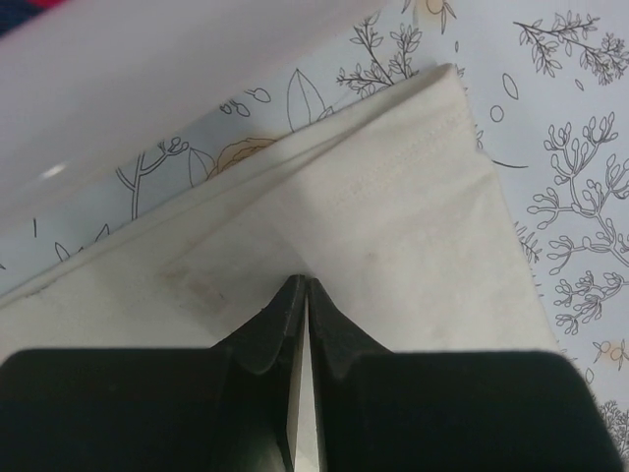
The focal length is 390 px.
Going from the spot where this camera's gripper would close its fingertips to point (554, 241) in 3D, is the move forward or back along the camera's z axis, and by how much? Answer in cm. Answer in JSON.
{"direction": "forward", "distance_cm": 2.1}

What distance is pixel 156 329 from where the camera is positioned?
0.146 m

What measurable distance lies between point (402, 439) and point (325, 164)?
0.122 metres

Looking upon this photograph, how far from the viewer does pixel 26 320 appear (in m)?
0.138

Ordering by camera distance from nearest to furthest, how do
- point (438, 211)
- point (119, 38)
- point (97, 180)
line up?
point (119, 38)
point (97, 180)
point (438, 211)

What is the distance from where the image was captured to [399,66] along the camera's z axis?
141 millimetres

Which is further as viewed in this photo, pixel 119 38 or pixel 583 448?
pixel 119 38

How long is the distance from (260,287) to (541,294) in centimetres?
12.8

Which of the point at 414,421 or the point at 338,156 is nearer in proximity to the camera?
the point at 414,421

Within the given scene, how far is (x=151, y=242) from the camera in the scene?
0.458ft

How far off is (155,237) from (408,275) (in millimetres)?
101

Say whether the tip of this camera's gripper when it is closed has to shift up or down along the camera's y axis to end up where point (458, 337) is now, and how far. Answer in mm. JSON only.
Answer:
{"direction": "down", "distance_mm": 26}

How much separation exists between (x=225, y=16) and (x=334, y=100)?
0.151 feet

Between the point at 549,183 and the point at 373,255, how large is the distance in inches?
3.28

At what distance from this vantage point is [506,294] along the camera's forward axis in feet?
0.565

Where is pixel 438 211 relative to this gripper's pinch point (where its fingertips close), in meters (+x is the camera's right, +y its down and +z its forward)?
(0.055, -0.029, 0.006)

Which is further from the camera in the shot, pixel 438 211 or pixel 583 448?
pixel 438 211

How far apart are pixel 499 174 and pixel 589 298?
0.081 m

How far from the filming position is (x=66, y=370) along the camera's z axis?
3.3cm

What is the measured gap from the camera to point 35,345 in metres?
0.141

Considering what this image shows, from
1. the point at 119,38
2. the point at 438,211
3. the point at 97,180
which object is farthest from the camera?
the point at 438,211

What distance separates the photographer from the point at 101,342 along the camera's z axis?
0.144 m

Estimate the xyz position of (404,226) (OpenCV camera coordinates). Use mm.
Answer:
(39, -5, 154)

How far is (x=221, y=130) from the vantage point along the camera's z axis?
0.136 m

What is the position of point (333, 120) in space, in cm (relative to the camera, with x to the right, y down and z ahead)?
(1.0, -4.3, 14.0)

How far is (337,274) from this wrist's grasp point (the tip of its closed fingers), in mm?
15

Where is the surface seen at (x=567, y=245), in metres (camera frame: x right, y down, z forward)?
(0.118, 0.003, 0.172)
